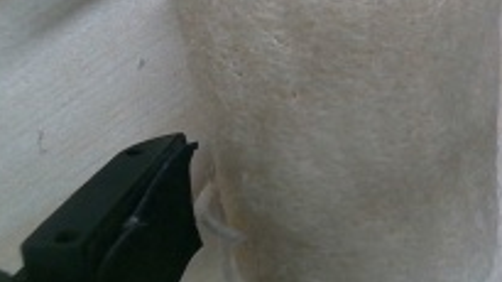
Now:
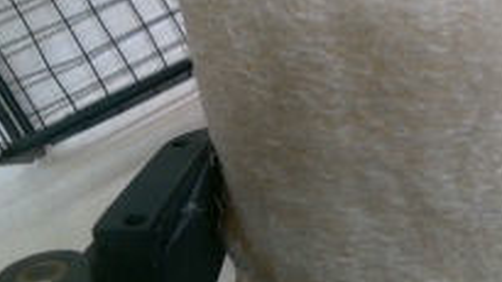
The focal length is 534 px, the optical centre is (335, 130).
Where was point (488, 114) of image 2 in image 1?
moved
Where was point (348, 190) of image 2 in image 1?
moved
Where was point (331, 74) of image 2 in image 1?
moved
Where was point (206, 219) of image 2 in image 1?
on the gripper
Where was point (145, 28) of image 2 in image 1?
out of view
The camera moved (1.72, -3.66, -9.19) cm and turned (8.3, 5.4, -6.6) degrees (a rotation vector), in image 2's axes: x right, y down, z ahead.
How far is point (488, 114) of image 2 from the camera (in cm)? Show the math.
In image 1: it moved, so can't triangulate
Depth by eye ≈ 5.3 cm
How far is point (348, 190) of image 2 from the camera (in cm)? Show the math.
In image 1: it moved, so can't triangulate
Depth by eye ≈ 5.6 cm
